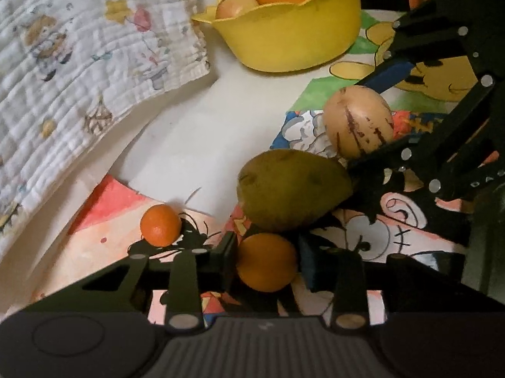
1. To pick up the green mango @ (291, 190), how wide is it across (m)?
About 0.064 m
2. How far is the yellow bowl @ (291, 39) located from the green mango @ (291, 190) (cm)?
About 18.4 cm
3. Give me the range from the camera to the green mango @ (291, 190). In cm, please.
About 15.9 cm
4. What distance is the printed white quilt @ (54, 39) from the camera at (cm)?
About 17.1 cm
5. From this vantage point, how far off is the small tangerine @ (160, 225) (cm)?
About 20.3 cm
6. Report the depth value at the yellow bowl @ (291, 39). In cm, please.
About 27.0 cm
